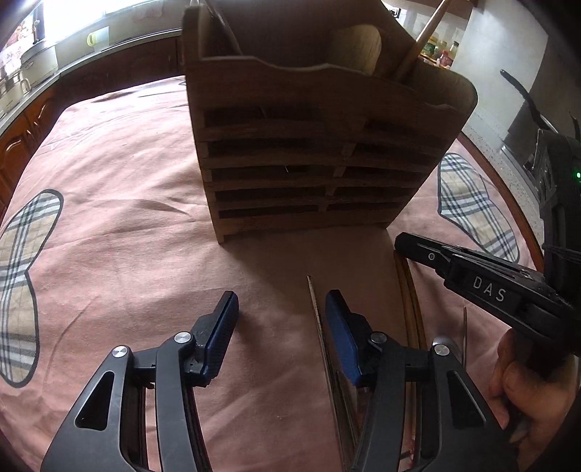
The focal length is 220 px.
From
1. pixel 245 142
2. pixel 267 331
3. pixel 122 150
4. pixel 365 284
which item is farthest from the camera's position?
pixel 122 150

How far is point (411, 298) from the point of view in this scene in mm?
141

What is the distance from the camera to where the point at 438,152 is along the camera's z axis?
105 mm

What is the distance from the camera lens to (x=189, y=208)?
156 mm

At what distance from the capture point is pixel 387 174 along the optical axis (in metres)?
0.119

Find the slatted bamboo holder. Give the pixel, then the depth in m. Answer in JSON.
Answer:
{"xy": [309, 145], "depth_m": 0.094}

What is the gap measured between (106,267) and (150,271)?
3.8 centimetres

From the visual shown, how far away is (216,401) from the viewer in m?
0.094

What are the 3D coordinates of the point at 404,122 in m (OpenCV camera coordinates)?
(0.060, -0.055, 0.085)

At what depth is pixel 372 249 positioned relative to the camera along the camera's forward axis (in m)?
0.159

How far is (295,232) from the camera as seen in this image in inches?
6.18

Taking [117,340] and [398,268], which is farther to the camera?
[398,268]

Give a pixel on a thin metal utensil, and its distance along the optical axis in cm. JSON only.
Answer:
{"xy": [319, 326], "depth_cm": 12.5}

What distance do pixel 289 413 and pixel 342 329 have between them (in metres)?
0.061

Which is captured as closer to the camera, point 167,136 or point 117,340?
point 117,340

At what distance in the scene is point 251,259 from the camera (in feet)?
0.469

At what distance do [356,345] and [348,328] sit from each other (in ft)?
0.036

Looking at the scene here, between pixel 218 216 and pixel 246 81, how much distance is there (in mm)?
78

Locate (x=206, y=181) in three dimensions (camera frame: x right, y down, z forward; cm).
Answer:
(-3.5, -2.7, 10.0)
